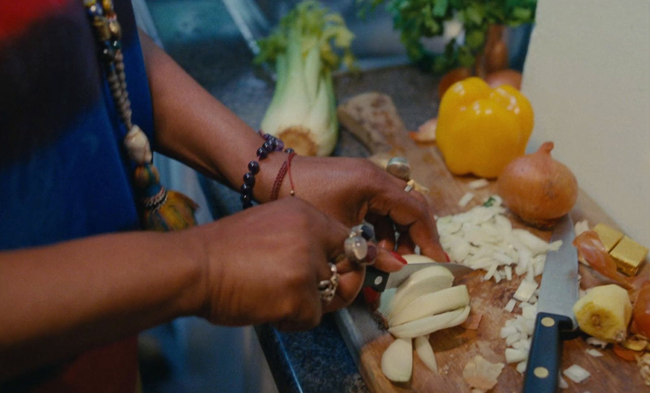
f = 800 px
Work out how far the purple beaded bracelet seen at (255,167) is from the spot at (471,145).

0.243 m.

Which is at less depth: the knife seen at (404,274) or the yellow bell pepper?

The knife.

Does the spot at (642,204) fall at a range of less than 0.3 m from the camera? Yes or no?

No.

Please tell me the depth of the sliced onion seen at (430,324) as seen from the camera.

0.628 m.

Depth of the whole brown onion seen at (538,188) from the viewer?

0.717 m.

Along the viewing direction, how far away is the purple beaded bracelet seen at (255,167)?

0.660 m.

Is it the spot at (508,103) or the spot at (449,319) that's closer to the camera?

The spot at (449,319).

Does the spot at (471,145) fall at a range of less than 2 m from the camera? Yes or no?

Yes.

